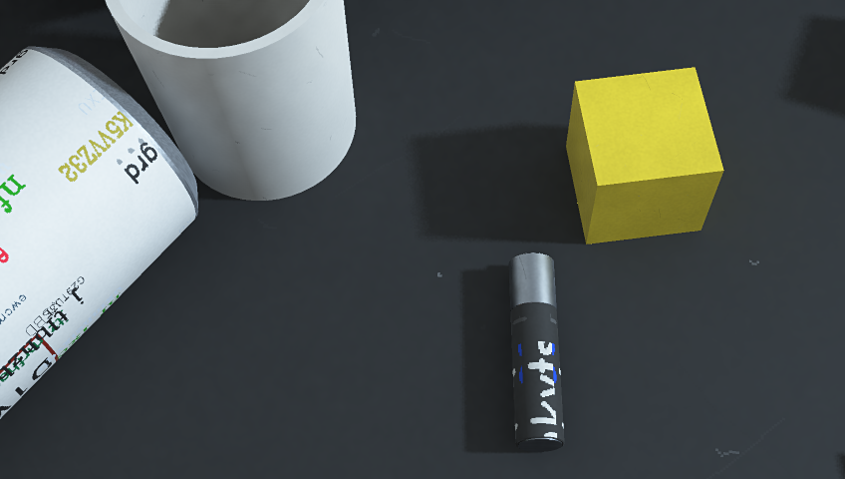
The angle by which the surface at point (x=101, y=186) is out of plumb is 41 degrees.
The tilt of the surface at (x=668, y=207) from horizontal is 90 degrees.
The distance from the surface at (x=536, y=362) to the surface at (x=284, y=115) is 7.7 cm.
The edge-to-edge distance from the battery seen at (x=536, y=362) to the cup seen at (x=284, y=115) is 5.2 cm.
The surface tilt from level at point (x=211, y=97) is 88 degrees.
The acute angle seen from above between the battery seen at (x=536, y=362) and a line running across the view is 90 degrees.
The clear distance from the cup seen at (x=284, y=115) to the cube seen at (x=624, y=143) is 5.3 cm.
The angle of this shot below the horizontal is 62 degrees.
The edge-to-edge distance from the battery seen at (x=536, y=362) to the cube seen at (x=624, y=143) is 1.1 cm.
